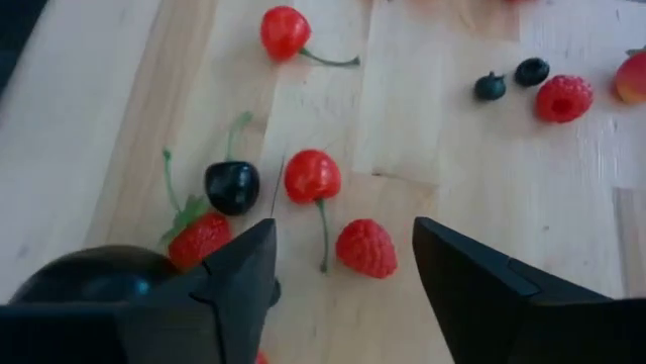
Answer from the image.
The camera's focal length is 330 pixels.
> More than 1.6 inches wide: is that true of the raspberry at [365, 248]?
no
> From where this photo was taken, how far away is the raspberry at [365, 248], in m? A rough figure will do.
0.14 meters
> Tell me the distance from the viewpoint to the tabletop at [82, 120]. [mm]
168 millimeters
